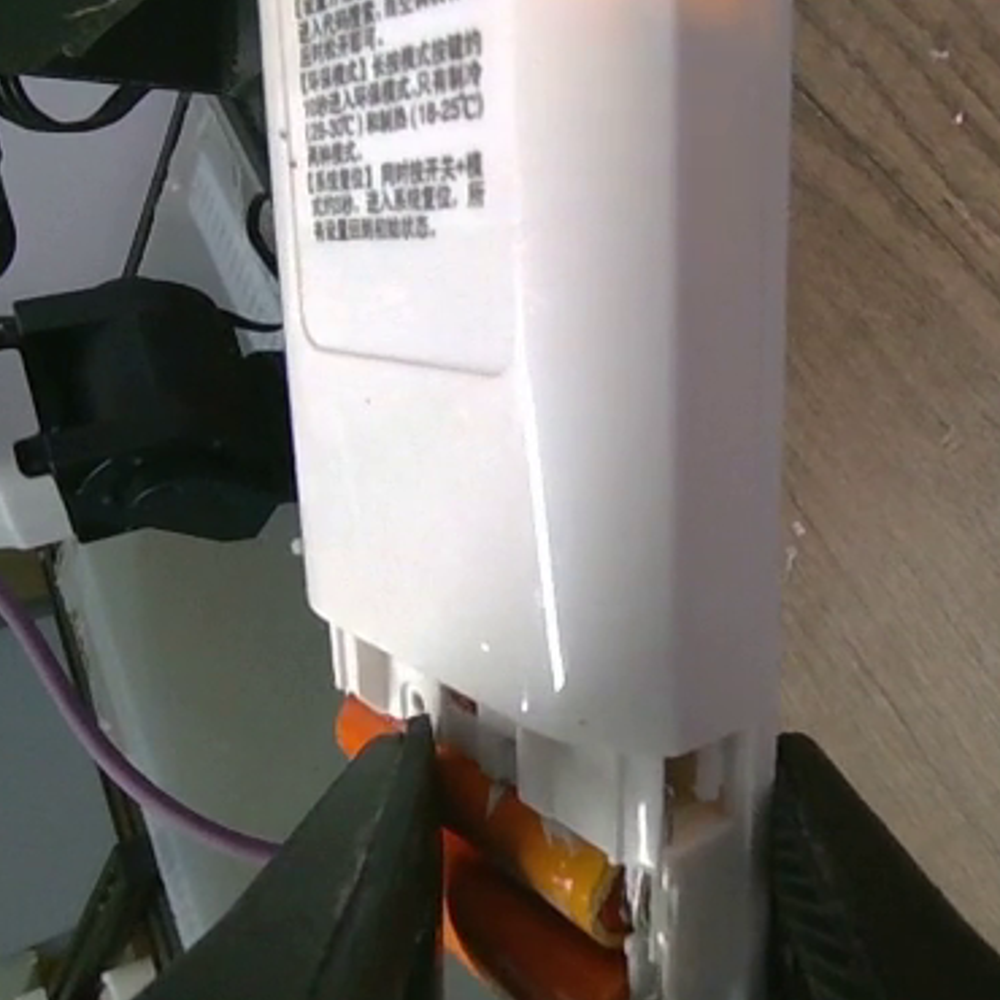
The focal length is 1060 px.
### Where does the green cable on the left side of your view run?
The cable is purple, not green, and it curves down from the left edge towards your gripper.

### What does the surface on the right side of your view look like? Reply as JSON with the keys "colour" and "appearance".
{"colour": "brown", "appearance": "wood grain"}

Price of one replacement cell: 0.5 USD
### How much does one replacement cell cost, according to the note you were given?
0.5 USD

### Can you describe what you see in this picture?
A white plastic device with Chinese text printed on it is between your dark gripper fingers, with orange and yellow parts showing at its open end and a wood-grain surface to the right.

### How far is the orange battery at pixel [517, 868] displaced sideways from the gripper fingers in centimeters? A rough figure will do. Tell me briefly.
Something like 1 cm to the left.

